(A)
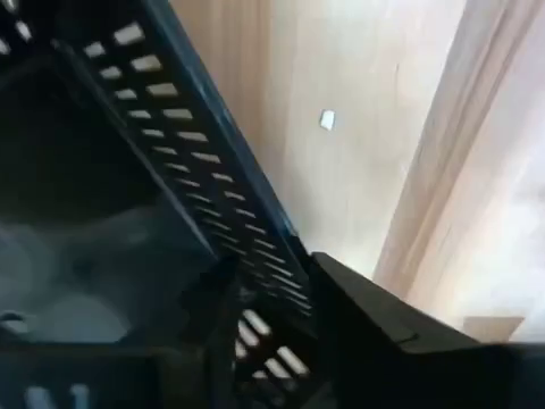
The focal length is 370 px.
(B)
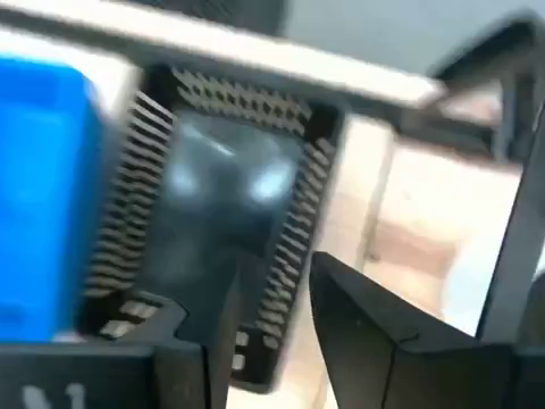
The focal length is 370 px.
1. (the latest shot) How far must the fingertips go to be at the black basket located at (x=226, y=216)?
12.7 cm
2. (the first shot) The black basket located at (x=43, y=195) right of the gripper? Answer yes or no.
no
